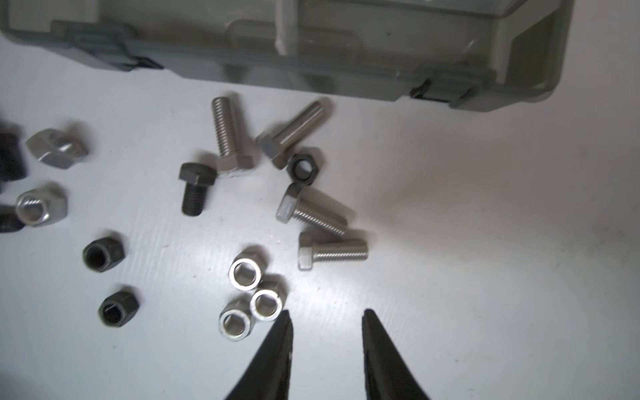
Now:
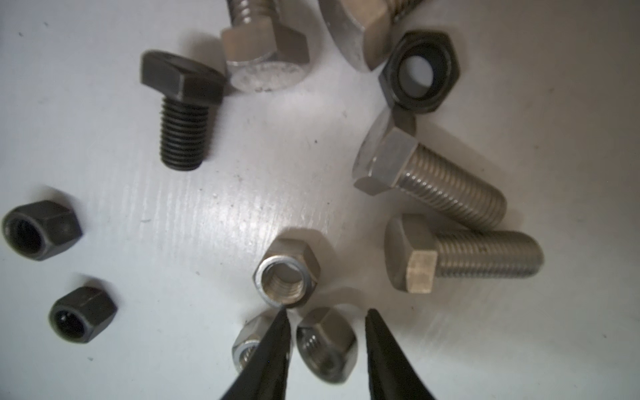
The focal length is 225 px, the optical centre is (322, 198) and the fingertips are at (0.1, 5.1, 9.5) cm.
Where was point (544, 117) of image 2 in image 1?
[365, 183]
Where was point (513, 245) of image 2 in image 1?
[354, 244]
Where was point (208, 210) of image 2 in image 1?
[203, 237]
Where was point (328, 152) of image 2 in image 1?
[268, 204]
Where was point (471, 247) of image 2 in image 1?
[332, 246]
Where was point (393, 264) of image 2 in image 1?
[297, 258]
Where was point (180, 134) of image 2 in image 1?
[193, 199]
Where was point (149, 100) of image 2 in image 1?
[176, 184]
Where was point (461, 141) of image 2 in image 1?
[330, 196]
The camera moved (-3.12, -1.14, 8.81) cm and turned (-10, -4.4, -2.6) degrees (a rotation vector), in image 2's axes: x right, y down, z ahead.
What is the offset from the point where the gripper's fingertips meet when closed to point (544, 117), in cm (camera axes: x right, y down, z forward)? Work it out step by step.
Same point in image 1: (365, 183)
Lens distortion: small
With the camera's turn undone = (365, 183) rotated by (10, 4.4, 2.6) degrees = (386, 145)
Shift in x = 386 - 544 = -158 px
Pixels from centre = 386 - 322 = 64 px
Depth = (focal length * move right - pixels from centre * move ahead) / shift = (225 * (-3.12) - 64 * 8.81) / (-158) = (-702 - 563.84) / (-158) = -1265.84 / (-158) = 8.0 cm
Right of the camera ≈ 8.0 cm
Down from the camera ≈ -2.7 cm
Offset = (right, down, depth) - fingertips = (8.0, -2.7, 8.0) - (0.1, 5.1, 9.5) = (7.9, -7.8, -1.5) cm
Between the fingers? no
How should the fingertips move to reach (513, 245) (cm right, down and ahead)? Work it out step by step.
Same point in image 1: (354, 244)
Lens distortion: small
With the camera's turn undone = (354, 244) rotated by (10, 4.4, 2.6) degrees = (370, 206)
Shift in x = 370 - 513 = -143 px
Pixels from centre = 370 - 322 = 48 px
Depth = (focal length * move right - pixels from centre * move ahead) / shift = (225 * (-3.12) - 48 * 8.81) / (-143) = (-702 - 422.88) / (-143) = -1124.88 / (-143) = 7.9 cm
Right of the camera = (x - centre x) * depth / focal length = (513 - 322) * 7.9 / 225 = 6.7 cm
Down from the camera = (y - centre y) * depth / focal length = (245 - 198) * 7.9 / 225 = 1.7 cm
Offset = (right, down, depth) - fingertips = (6.7, 1.7, 7.9) - (0.1, 5.1, 9.5) = (6.6, -3.4, -1.6) cm
Between the fingers? no
